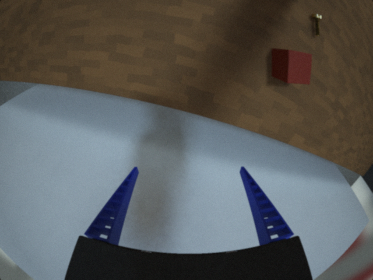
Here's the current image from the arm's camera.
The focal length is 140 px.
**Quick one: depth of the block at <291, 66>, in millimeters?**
135 mm

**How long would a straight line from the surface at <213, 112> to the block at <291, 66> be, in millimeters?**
141 mm

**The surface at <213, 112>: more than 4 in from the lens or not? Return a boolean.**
true

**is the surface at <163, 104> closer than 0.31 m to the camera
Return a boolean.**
true

